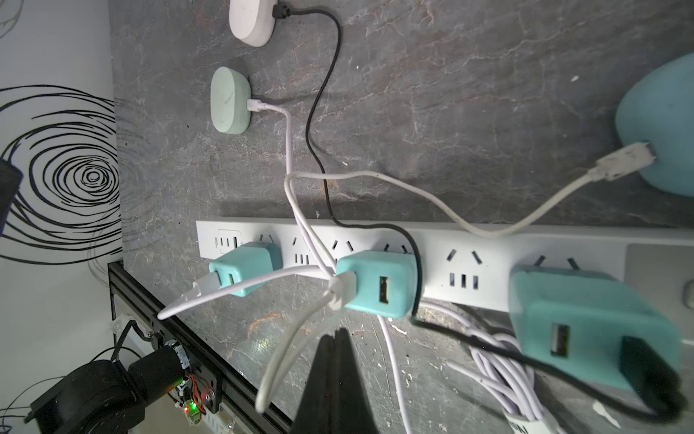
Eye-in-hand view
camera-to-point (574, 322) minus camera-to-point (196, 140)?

-260 millimetres.

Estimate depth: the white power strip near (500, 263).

142 millimetres.

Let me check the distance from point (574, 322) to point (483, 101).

136 millimetres.

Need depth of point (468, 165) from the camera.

176 millimetres.

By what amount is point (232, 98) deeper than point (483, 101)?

79 millimetres.

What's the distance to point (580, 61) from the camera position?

142 millimetres.

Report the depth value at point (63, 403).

277 millimetres.

